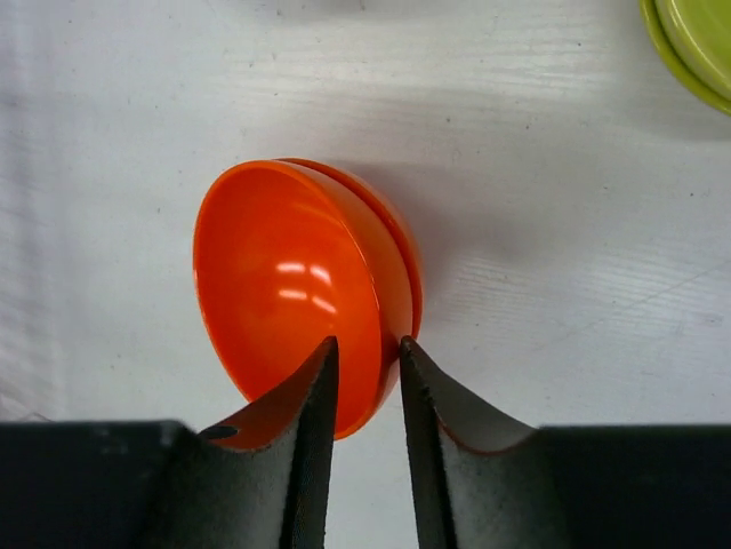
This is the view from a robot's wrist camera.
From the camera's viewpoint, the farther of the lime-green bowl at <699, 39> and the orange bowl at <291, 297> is the orange bowl.
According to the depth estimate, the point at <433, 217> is 224 mm from the camera.
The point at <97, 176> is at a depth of 294 mm.
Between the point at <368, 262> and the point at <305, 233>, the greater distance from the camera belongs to the point at <305, 233>.
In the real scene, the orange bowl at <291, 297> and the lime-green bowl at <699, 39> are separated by 177 mm, point to point.
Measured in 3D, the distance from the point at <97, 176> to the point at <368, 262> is 242 mm.
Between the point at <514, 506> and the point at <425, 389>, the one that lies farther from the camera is the point at <425, 389>.
